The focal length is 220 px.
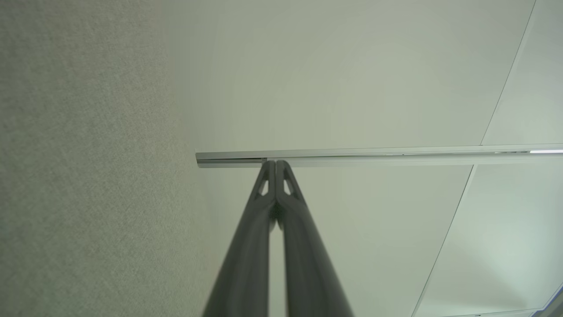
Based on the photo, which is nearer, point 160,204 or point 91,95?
point 91,95

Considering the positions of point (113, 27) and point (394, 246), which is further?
point (394, 246)

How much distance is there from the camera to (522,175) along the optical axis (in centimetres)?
73.4

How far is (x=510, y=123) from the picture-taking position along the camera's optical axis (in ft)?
2.350

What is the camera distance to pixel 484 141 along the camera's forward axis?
2.437 ft

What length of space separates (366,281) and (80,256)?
118.5 cm

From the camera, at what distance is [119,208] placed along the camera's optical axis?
0.206 meters

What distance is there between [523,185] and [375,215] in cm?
54.2

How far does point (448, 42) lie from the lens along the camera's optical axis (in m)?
0.609

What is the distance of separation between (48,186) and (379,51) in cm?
72.5

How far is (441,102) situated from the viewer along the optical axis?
2.237 feet

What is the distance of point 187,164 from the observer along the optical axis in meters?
0.369

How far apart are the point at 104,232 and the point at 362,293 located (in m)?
1.240

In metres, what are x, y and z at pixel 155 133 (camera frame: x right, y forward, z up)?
(-0.160, 0.274, 0.023)

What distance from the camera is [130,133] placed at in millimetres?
227

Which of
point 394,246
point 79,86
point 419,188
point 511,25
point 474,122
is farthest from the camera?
point 394,246

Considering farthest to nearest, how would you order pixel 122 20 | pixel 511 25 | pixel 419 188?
pixel 419 188, pixel 511 25, pixel 122 20

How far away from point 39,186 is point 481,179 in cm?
110.1

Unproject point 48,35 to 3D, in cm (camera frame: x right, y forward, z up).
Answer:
(-16.6, 14.5, 8.3)

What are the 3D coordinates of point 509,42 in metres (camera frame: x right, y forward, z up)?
(0.684, 0.608, 0.326)

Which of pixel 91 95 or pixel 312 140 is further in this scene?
pixel 312 140

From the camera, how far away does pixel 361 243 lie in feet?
3.051

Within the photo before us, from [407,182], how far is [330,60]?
0.531m
